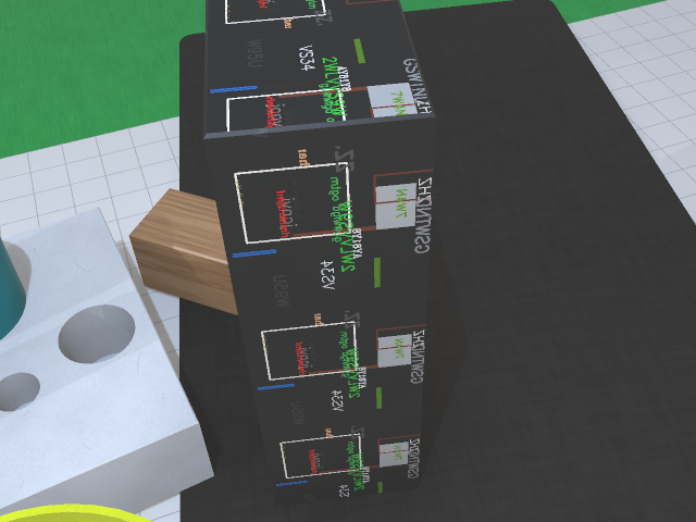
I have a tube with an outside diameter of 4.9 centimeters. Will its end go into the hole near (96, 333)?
No
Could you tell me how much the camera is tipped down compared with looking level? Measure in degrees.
About 45°
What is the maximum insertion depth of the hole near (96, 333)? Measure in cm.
About 2.9 centimeters
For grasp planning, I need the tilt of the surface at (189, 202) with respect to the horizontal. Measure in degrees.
About 0°
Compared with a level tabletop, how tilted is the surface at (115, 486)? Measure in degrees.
About 90°
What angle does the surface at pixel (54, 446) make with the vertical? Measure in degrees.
About 90°
